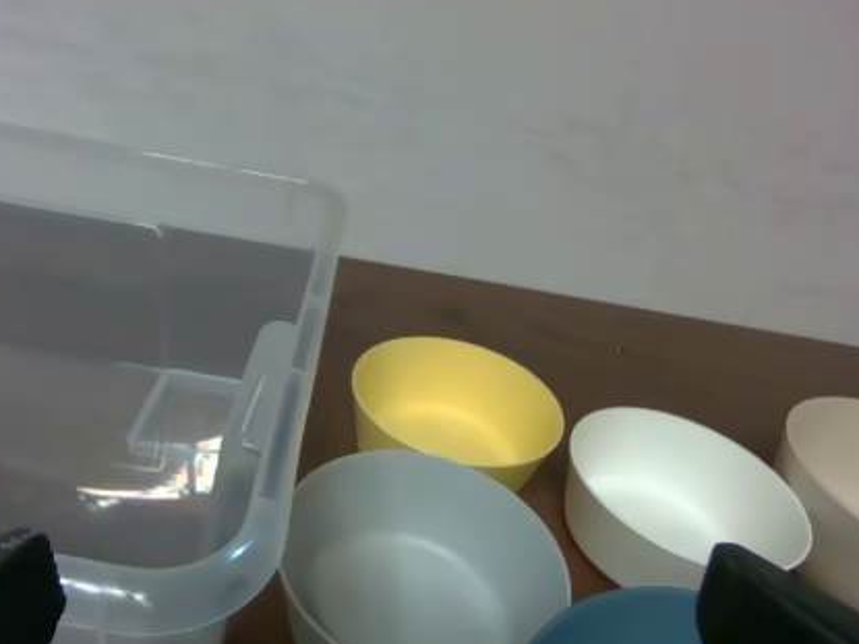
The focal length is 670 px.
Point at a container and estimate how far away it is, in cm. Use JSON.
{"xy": [671, 493], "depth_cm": 38.5}
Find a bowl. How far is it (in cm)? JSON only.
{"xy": [427, 587], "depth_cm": 30.3}
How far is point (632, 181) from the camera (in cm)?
56.0
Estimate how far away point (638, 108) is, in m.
0.533
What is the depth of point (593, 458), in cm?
38.2
